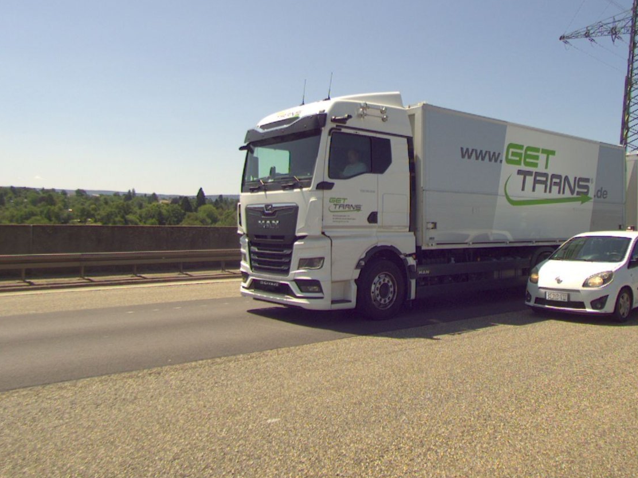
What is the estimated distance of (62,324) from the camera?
860 cm

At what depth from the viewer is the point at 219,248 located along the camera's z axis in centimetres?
1649

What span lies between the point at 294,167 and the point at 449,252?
11.6 feet

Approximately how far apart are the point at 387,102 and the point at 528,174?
13.3 feet

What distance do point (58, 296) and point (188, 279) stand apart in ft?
12.6

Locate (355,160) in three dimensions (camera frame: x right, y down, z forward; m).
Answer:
(0.63, -1.29, 9.57)

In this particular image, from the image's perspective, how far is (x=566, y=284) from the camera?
368 inches

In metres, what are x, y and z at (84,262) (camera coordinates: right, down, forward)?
(-5.75, 0.54, 14.25)

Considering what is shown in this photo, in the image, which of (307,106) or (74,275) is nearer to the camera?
(307,106)

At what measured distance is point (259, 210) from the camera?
32.1 ft

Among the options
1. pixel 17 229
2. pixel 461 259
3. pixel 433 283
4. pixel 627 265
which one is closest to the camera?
pixel 627 265

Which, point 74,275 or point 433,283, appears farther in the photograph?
point 74,275

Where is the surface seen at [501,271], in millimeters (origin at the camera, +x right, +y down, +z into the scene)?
(3730, 636, 11521)

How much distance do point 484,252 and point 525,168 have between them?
1.93m

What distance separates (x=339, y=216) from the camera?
890cm

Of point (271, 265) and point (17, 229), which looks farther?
point (17, 229)

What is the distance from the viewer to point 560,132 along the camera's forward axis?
498 inches

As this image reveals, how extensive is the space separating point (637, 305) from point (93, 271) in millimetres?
12925

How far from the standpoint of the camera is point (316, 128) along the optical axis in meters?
8.89

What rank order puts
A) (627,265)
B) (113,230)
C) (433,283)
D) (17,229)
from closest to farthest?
(627,265), (433,283), (17,229), (113,230)

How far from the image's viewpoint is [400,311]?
10245mm

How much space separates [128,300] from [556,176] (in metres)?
9.50

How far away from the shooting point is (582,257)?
985cm
